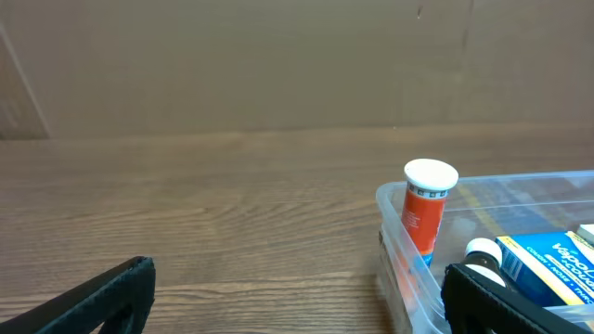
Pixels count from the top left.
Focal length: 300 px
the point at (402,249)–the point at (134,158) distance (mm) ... 489
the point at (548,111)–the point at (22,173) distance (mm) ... 1022
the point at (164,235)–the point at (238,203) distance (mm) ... 99
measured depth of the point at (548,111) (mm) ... 657
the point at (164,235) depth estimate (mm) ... 355
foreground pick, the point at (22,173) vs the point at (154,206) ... point at (154,206)
